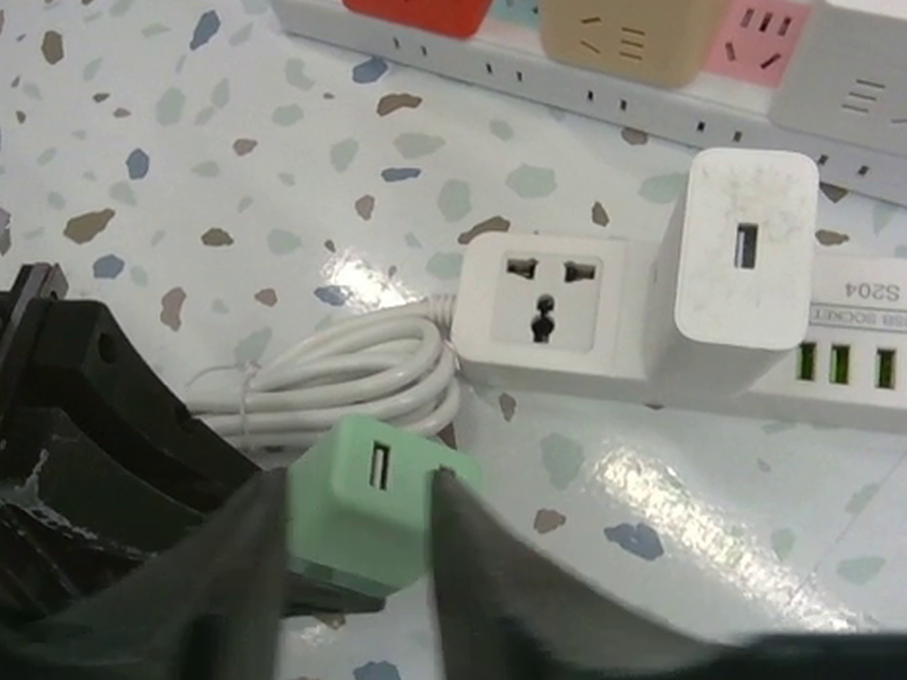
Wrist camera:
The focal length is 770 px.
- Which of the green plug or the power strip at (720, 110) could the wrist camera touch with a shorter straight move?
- The green plug.
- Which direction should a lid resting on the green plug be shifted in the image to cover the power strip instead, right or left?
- Right.
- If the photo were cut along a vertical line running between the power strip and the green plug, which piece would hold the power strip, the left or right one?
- Right.
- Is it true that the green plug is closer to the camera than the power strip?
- Yes.
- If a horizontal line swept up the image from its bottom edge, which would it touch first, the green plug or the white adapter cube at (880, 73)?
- The green plug.
